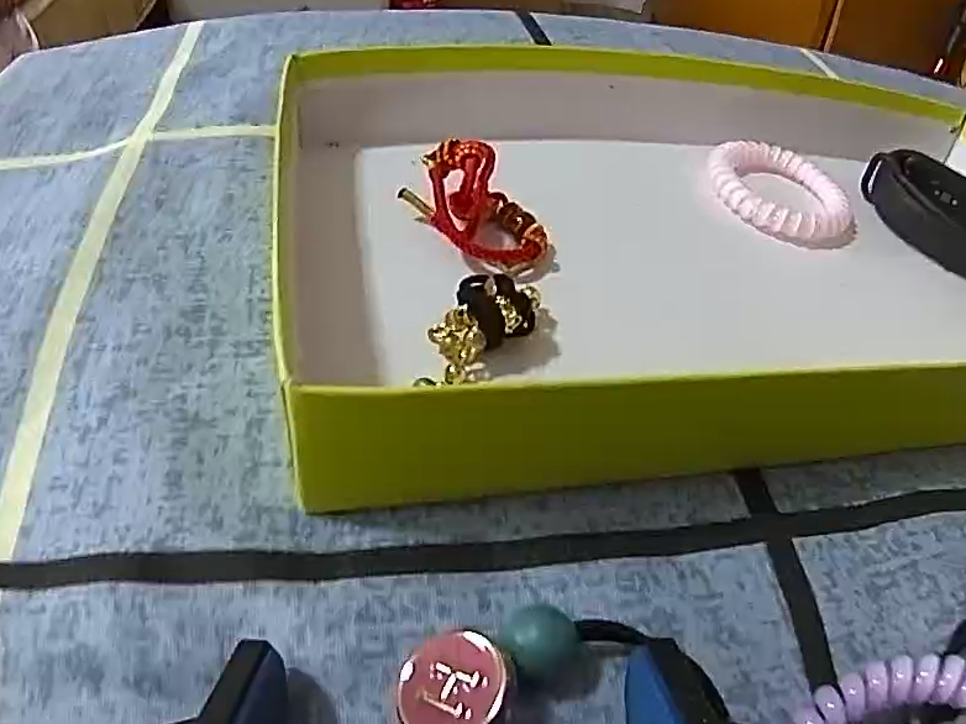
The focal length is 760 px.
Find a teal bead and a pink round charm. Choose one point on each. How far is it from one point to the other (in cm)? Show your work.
Teal bead: at (541, 644), depth ~ 11.9 cm
Pink round charm: at (452, 682), depth ~ 11.6 cm
Offset across the image ~ 1.5 cm
Depth offset = 11.9 - 11.6 = 0.3 cm
Distance = sqrt(offset across the image**2 + depth offset**2) = sqrt(1.5**2 + 0.3**2) = 1.5 cm
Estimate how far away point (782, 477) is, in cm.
15.6
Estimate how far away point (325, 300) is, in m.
0.18
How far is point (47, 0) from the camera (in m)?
0.72
